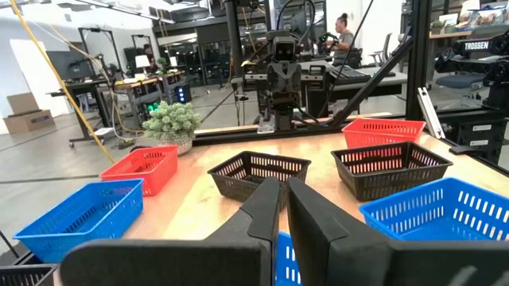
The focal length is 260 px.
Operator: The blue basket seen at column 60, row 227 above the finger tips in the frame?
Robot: No.
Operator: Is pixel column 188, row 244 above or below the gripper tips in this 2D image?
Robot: In the 2D image, pixel column 188, row 244 is below the gripper tips.
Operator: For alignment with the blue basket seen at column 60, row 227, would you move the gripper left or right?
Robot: Going by the photo, left.
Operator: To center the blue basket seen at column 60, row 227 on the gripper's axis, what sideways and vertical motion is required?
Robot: It's 31.8 cm left and 20.2 cm down in the gripper's frame.
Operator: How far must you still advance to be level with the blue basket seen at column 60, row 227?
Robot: Roughly 23.4 cm ahead of the tips.
